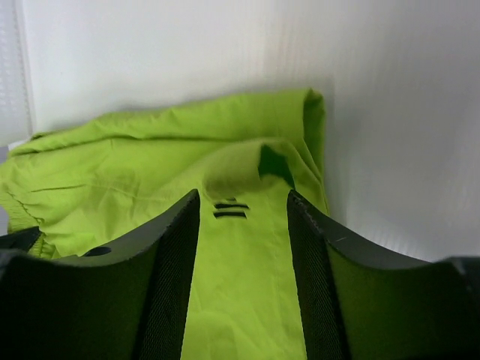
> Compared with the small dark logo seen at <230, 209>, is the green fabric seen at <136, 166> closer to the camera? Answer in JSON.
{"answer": false}
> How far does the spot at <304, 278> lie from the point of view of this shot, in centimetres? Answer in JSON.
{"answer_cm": 10.3}
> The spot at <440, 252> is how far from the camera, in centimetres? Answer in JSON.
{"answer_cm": 13.7}
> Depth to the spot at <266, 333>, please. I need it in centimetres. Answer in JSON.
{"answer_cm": 19.5}
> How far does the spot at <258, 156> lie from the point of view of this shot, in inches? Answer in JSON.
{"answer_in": 6.6}
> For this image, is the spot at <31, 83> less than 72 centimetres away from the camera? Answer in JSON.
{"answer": true}
